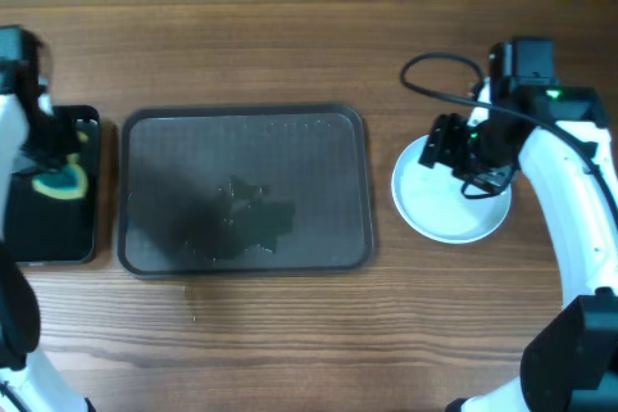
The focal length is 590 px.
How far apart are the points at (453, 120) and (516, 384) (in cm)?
32.6
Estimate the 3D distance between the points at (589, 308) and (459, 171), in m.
0.329
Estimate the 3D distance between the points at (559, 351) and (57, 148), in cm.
61.3
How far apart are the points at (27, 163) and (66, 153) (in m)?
0.051
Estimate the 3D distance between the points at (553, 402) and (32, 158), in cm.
63.2
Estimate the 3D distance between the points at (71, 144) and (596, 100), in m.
0.600
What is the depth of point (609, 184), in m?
0.489
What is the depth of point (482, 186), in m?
0.738
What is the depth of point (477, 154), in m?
0.679
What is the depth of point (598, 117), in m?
0.529
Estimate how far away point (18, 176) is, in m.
0.771
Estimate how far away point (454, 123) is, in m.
0.723
